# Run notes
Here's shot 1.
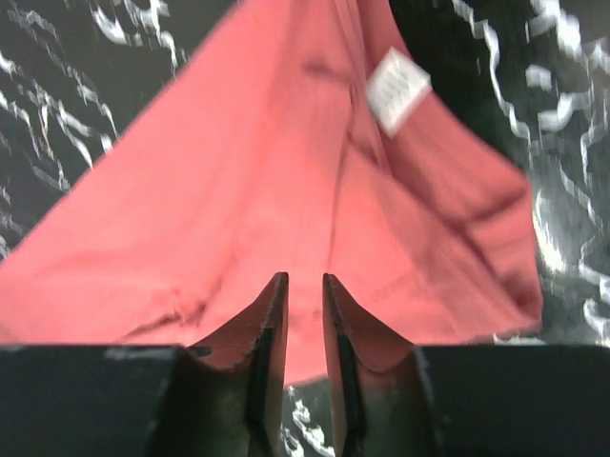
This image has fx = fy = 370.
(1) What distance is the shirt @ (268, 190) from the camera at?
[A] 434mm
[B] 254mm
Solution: B
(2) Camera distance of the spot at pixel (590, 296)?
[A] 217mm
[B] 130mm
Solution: A
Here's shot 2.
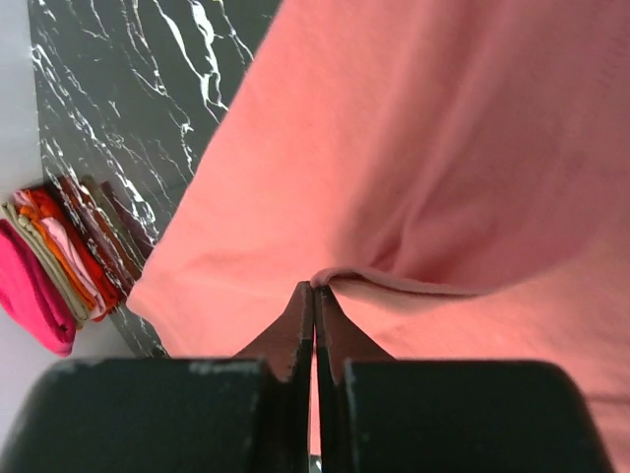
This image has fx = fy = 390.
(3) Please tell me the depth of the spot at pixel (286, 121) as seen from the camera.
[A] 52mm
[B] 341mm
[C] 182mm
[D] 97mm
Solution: C
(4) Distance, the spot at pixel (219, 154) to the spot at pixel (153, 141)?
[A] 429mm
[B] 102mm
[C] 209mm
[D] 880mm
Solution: B
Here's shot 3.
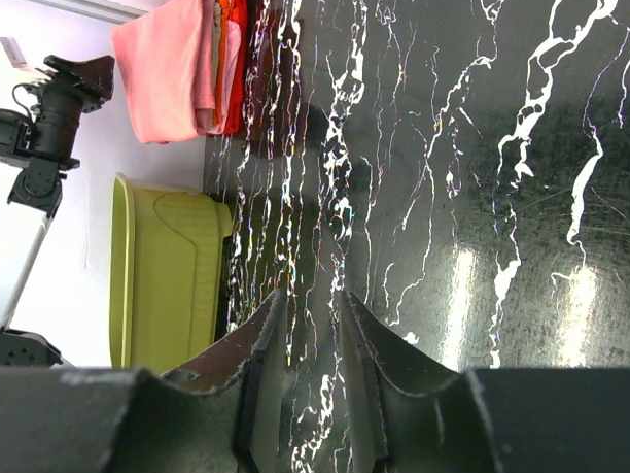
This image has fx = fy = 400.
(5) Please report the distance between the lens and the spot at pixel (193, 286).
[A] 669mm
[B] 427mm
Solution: A
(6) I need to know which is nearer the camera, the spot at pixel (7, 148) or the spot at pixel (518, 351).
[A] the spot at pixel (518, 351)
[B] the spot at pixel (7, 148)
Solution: A
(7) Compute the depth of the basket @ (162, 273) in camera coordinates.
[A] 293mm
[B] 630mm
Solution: B
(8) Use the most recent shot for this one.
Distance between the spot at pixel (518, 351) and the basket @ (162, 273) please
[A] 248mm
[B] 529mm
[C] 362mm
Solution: B
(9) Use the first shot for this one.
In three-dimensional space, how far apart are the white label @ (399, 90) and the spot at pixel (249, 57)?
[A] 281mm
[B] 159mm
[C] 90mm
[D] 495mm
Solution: C
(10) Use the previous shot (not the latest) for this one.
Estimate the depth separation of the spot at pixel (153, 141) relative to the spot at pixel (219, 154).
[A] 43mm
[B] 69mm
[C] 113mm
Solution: B
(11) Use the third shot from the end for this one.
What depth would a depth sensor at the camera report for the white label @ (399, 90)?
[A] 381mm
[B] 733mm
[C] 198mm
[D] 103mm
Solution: C
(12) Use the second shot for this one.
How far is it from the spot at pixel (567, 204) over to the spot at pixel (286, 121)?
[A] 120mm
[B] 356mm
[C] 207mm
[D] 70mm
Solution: A
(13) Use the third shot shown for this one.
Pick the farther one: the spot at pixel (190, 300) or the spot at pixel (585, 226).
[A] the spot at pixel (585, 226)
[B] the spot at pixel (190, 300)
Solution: B
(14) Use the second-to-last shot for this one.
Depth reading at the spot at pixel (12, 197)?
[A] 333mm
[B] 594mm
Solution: B
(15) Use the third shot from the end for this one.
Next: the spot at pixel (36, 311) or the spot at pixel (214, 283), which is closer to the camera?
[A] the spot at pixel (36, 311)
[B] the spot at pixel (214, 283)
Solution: B
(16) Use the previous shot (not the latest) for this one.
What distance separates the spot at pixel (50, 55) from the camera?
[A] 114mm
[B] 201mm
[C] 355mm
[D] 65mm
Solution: C
